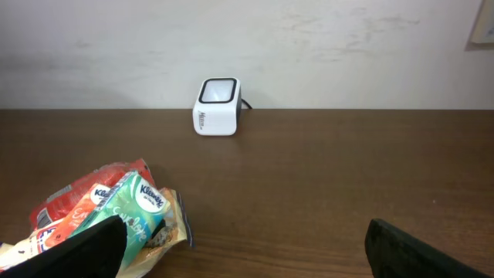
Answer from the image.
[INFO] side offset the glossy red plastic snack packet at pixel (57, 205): 232 millimetres left
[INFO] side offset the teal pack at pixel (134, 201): 104 millimetres left
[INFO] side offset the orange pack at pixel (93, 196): 160 millimetres left
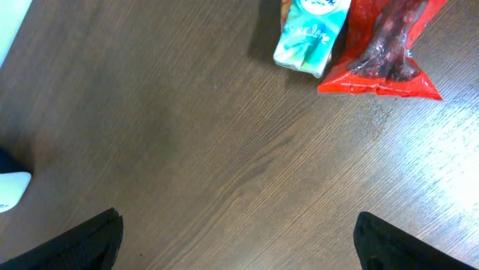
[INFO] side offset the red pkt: 128 millimetres right
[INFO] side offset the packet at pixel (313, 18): 72 millimetres right
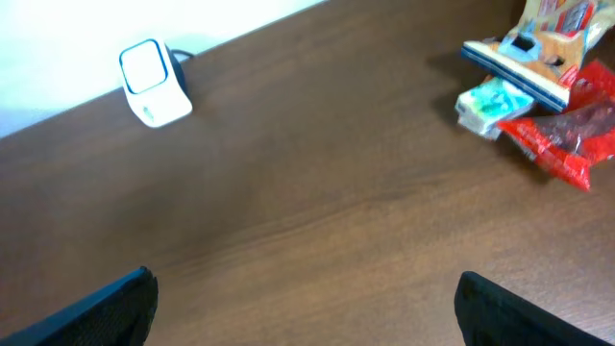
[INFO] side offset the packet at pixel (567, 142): 277 millimetres right
